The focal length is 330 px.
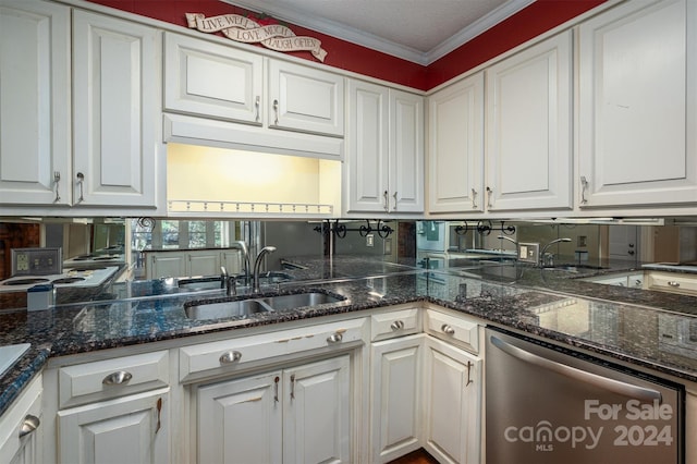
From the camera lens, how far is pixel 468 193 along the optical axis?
2.05 metres

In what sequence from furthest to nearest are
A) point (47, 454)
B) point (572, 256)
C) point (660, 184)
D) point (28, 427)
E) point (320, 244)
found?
point (320, 244) → point (572, 256) → point (660, 184) → point (47, 454) → point (28, 427)

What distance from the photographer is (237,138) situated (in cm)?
171

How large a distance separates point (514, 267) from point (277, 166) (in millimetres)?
1697

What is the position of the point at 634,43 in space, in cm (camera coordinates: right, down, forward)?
(116, -77, 135)

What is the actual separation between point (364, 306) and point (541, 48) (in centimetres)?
156

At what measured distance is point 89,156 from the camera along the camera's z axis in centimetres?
143

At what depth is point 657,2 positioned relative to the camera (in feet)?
4.24

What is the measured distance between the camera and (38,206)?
53.1 inches

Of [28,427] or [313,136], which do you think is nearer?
[28,427]

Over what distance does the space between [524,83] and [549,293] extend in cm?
110

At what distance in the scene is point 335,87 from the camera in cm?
200

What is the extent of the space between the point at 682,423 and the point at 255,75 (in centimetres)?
211

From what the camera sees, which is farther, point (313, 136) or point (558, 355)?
point (313, 136)

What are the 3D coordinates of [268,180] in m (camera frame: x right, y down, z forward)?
(-0.50, -0.32, 2.08)

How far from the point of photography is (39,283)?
5.12 feet

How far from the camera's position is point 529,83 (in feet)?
5.67

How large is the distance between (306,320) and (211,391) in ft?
1.45

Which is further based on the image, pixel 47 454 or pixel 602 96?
pixel 602 96

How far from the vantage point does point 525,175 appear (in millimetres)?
1751

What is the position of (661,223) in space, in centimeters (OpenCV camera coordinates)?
(135, -4, 143)

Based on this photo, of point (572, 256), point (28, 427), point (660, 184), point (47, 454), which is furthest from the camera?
point (572, 256)

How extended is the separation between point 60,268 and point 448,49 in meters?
2.57
